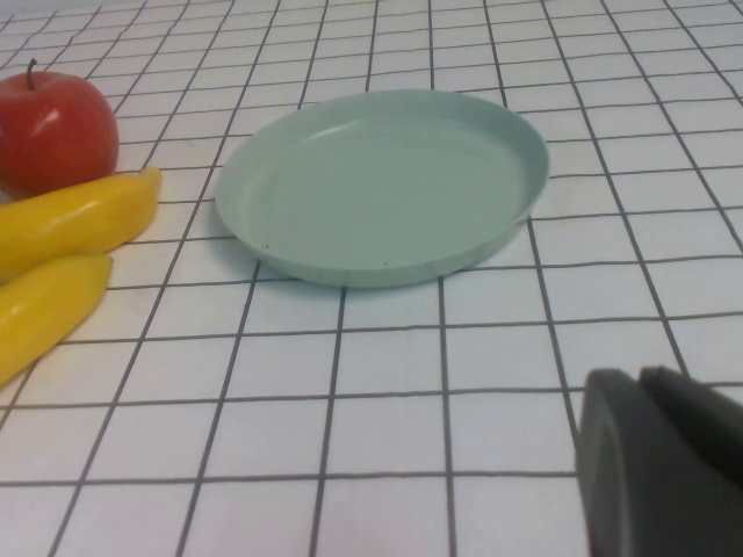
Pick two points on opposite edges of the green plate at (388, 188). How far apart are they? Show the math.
Actual size ≈ 18.7 cm
Edge pixels: (217, 188), (542, 188)
Size in pixels = 542 - 217 = 325 px
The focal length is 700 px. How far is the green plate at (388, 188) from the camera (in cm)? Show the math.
Distance = focal length × actual size / size in pixels = 700 × 18.7 / 325 = 40.3 cm
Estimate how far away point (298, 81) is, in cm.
58.3
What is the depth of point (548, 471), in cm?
26.7
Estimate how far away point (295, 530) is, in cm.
25.8
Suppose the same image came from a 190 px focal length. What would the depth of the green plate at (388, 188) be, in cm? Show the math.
Distance = focal length × actual size / size in pixels = 190 × 18.7 / 325 = 10.9 cm
